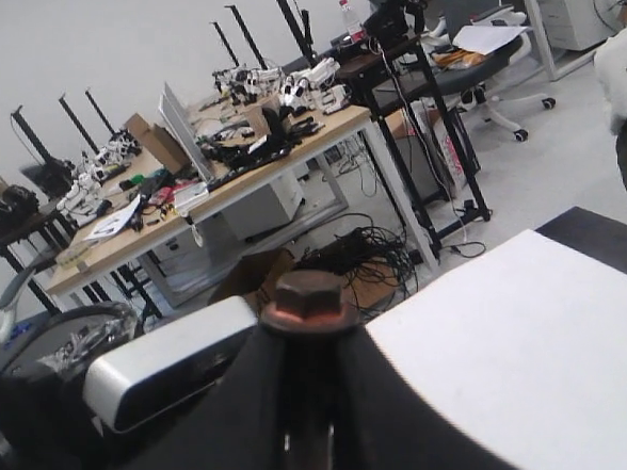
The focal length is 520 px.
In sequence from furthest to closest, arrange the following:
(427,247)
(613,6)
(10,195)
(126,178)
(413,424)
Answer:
(613,6), (126,178), (10,195), (427,247), (413,424)

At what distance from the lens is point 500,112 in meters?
3.10

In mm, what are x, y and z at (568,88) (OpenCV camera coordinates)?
(1462, -838, 2993)

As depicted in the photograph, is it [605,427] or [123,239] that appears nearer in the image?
[605,427]

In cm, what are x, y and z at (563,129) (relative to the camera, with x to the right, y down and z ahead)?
(124.0, -52.5, 260.1)

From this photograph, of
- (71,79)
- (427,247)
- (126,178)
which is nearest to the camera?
(427,247)

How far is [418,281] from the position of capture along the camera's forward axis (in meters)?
2.06

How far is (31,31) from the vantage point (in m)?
3.89

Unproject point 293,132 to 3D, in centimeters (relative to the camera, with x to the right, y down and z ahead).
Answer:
(-7.0, -36.3, 183.6)

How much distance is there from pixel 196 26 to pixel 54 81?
1.18m

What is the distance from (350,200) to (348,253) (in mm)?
1036

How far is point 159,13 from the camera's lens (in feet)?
13.00

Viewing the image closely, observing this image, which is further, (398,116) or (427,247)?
(398,116)

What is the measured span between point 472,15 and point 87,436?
311.9cm

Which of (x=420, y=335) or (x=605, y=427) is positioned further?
(x=420, y=335)

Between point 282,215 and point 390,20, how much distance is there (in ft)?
4.93

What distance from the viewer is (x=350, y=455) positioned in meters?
0.09

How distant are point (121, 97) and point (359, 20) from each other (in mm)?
2650

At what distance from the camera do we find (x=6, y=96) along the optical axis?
13.161 feet

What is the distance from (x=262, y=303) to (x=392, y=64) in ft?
3.44

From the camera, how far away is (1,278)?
349.0 cm

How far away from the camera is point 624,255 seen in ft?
2.07

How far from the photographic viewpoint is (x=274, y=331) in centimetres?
10.5
